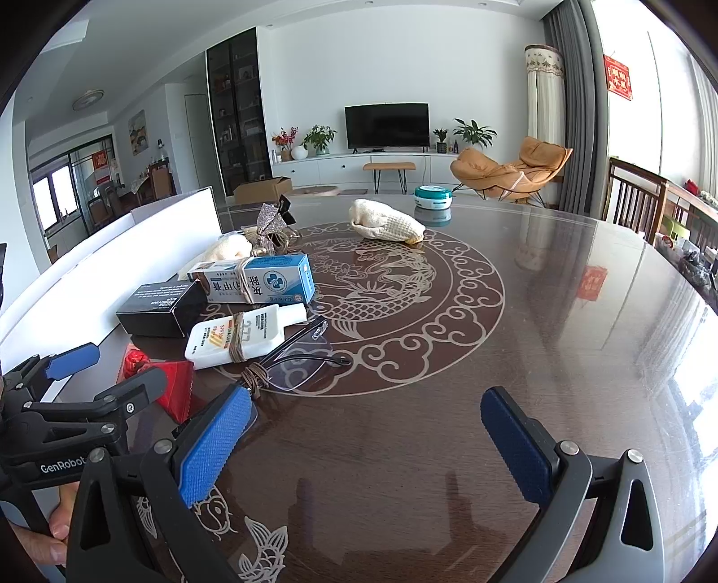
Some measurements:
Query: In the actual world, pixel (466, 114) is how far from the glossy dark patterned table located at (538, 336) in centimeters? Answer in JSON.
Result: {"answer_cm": 296.7}
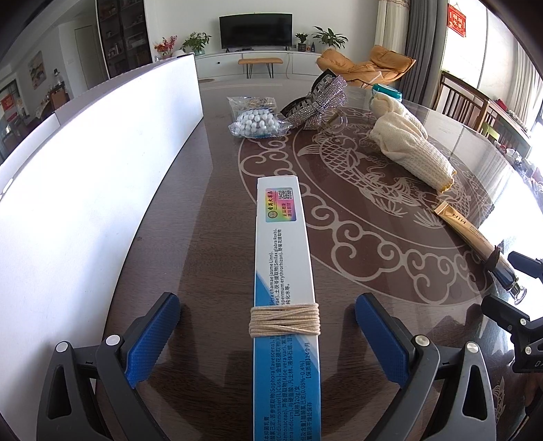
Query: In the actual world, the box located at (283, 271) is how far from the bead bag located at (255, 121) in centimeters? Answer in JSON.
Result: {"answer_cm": 16.9}
